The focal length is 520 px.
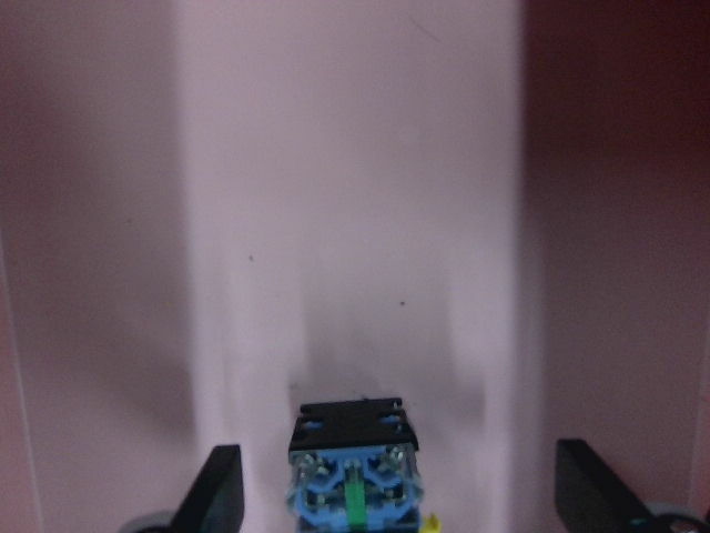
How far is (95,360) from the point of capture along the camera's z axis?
15.9 centimetres

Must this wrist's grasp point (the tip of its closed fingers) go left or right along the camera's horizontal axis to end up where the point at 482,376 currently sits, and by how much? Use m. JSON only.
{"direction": "right", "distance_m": 0.028}

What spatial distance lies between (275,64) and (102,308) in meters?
0.089

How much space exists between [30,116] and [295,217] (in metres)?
0.080

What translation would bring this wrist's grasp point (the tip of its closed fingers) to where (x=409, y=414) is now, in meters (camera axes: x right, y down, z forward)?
(0.005, -0.010, 0.007)

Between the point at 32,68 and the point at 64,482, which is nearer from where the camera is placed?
the point at 32,68

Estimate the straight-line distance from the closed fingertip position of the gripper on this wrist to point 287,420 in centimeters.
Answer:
3.6

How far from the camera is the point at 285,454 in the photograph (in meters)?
0.168

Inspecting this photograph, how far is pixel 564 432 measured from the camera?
16.9 cm

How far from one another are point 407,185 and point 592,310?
0.071 metres

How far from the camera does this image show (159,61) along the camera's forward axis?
146mm

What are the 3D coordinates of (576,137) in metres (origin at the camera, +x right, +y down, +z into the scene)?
(0.066, -0.039, 0.154)

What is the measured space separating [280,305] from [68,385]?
71 mm

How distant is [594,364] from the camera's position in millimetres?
166

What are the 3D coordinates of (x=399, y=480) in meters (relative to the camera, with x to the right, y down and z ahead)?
(0.012, 0.057, 0.139)

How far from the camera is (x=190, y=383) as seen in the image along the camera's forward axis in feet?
0.532

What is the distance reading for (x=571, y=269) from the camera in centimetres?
16.1

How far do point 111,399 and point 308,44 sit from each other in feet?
0.404

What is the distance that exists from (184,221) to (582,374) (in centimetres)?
13.4

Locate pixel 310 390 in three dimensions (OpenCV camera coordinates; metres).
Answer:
(-0.015, 0.039, 0.165)

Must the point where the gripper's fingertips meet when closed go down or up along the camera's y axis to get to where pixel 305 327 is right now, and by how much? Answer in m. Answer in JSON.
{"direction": "up", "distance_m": 0.039}

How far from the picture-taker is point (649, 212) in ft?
0.518

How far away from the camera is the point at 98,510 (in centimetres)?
16.7
